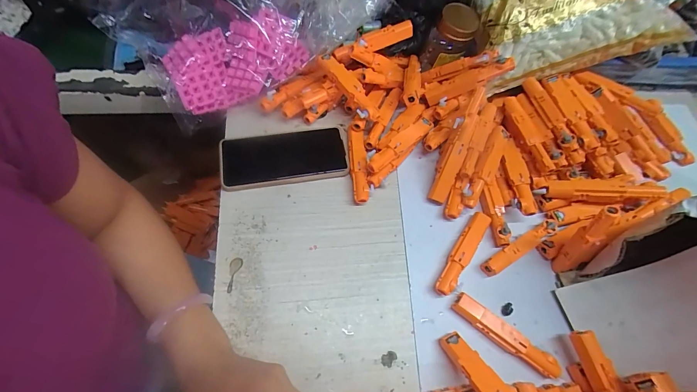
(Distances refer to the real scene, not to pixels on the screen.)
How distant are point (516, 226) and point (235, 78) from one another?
1.441 ft

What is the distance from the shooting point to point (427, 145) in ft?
1.39

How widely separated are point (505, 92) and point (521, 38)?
0.07m

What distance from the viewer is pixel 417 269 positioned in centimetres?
37.6

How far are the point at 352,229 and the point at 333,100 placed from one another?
19.1cm

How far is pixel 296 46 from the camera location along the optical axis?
0.41 metres

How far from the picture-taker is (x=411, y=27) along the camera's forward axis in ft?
1.51

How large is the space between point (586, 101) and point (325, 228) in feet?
1.32

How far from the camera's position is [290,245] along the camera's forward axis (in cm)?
37.2

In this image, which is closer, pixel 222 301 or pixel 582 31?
pixel 222 301

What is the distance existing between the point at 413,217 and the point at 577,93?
0.29m

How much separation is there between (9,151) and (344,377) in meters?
0.32

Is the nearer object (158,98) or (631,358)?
(631,358)

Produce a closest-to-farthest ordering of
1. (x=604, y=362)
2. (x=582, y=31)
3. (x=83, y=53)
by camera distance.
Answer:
(x=604, y=362), (x=582, y=31), (x=83, y=53)

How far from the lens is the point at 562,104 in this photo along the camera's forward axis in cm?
42.6

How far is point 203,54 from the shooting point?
16.75 inches

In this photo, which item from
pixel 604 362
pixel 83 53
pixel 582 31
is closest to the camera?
pixel 604 362

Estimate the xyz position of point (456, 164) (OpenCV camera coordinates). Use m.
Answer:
(0.142, -0.041, 0.403)

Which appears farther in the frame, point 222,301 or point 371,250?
point 371,250

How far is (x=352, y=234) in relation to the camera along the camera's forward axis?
1.270 ft

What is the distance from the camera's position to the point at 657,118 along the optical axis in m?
0.49

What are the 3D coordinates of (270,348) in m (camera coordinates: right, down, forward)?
(-0.082, 0.162, 0.324)

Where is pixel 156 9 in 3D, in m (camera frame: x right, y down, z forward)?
(-0.235, -0.228, 0.375)
